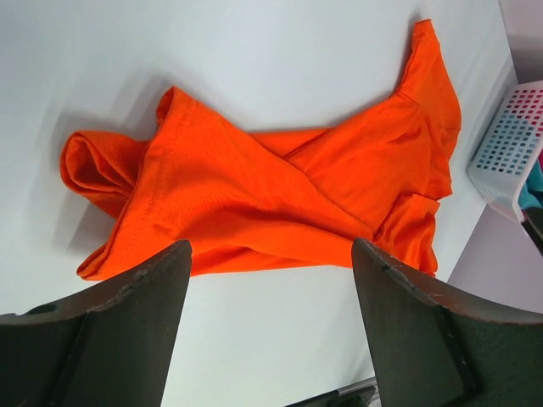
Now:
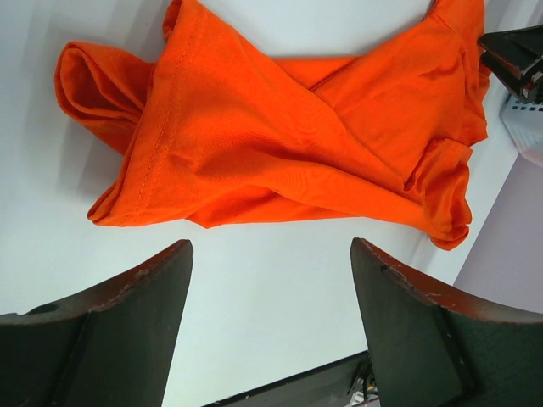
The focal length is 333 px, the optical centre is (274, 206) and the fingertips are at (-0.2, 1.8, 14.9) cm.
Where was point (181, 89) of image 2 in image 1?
[167, 167]
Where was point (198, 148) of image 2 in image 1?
[180, 217]
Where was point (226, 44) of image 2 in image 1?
[210, 127]
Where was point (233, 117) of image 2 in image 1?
[212, 187]
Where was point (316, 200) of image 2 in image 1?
[286, 252]
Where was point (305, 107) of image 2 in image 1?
[278, 173]
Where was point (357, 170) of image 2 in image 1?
[327, 225]
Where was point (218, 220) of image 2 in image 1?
[197, 271]
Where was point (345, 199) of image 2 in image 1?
[315, 250]
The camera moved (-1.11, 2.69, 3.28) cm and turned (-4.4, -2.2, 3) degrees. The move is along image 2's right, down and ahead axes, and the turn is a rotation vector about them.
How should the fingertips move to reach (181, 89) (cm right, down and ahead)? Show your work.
In image 1: (167, 167)
Lens distortion: small
Corrected for the turn = (167, 167) rotated by (4.4, 2.2, -3) degrees = (177, 147)
Parallax in y = 147 - 89 = 58 px
Pixels from centre = 147 - 206 = -59 px
Depth = (focal length * move down - pixels from centre * move ahead) / parallax = (333 * 2.69 - (-59) * 3.28) / 58 = (895.77 - (-193.52)) / 58 = 1089.29 / 58 = 18.8 cm
Right of the camera = (x - centre x) * depth / focal length = (181 - 274) * 18.8 / 333 = -5.3 cm
Down from the camera = (y - centre y) * depth / focal length = (89 - 206) * 18.8 / 333 = -6.6 cm
Offset = (right, down, depth) - fingertips = (-5.3, -6.6, 18.8) - (-0.2, 1.8, 14.9) = (-5.1, -8.4, 3.9) cm
If I closed now, would that point be between the fingertips? no
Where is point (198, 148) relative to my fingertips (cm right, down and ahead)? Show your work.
In image 1: (180, 217)
Lens distortion: small
Corrected for the turn = (180, 217) rotated by (4.4, 2.2, -3) degrees = (194, 196)
Parallax in y = 196 - 148 = 48 px
Pixels from centre = 196 - 206 = -10 px
Depth = (focal length * move down - pixels from centre * move ahead) / parallax = (333 * 2.69 - (-10) * 3.28) / 48 = (895.77 - (-32.8)) / 48 = 928.57 / 48 = 19.3 cm
Right of the camera = (x - centre x) * depth / focal length = (198 - 274) * 19.3 / 333 = -4.4 cm
Down from the camera = (y - centre y) * depth / focal length = (148 - 206) * 19.3 / 333 = -3.4 cm
Offset = (right, down, depth) - fingertips = (-4.4, -3.4, 19.3) - (-0.2, 1.8, 14.9) = (-4.2, -5.2, 4.4) cm
If I closed now, would that point be between the fingertips? no
